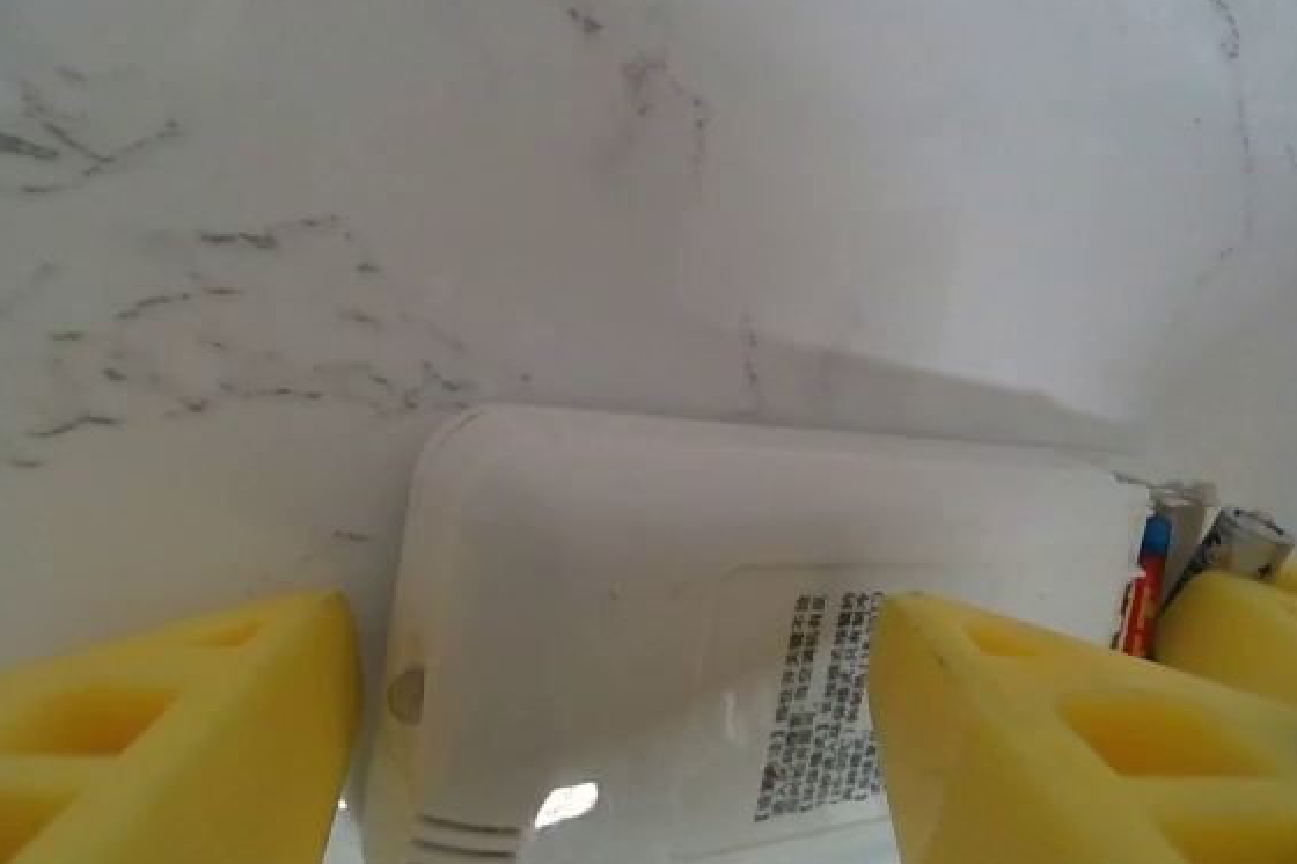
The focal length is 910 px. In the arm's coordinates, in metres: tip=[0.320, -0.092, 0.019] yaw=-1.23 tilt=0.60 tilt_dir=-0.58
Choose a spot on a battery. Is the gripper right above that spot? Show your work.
Battery: at (1244, 543)
Going straight down, the gripper lands at: (615, 637)
Offset right in the image ≈ 0.100 m
Offset up in the image ≈ -0.003 m
Image right, in the arm's axes = (cos(yaw), sin(yaw)) = (cos(-1.23), sin(-1.23)) = (0.334, -0.942)
Image up, in the arm's axes = (-sin(yaw), cos(yaw)) = (0.942, 0.334)
Move = offset right · image right + offset up · image up = 0.100 · (0.334, -0.942) + (-0.003) · (0.942, 0.334) = (0.031, -0.095) m
Target = tip + move = (0.320, -0.092) + (0.031, -0.095) = (0.351, -0.187) m
Distance to move = √(0.031² + (-0.095)²) = 0.100 m
Lined up (within 0.02 m)? 0.100 ≥ 0.02, so no
